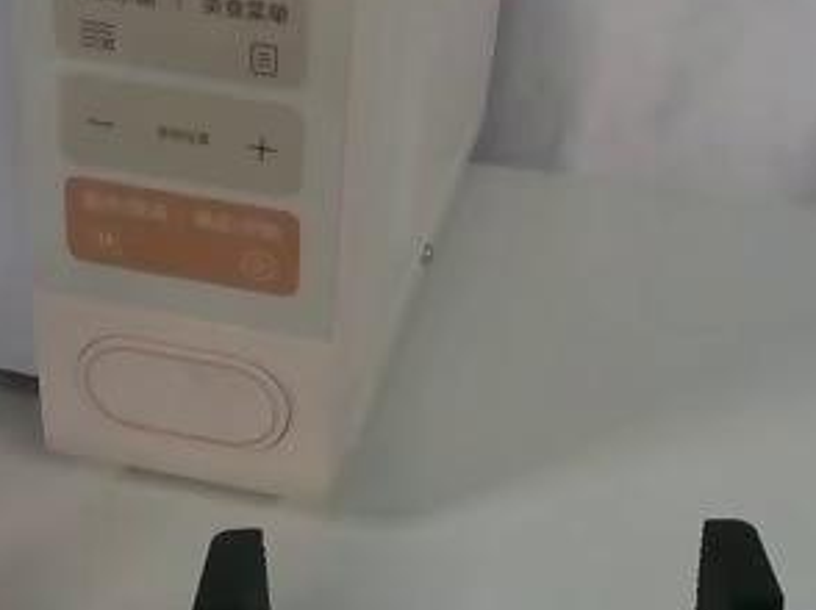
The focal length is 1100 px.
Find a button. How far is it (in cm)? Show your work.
Pixel: (184, 395)
Opposite edges: (81, 374), (291, 416)
Size in the image = √((291 - 81)² + (416 - 374)²) = 214 px
Real size ≈ 5.6 cm
Depth = focal length × real size / size in the image = 1100 × 5.6 / 214 = 28.8 cm
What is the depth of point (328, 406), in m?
0.273
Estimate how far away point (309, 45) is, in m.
0.234
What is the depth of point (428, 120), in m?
0.348
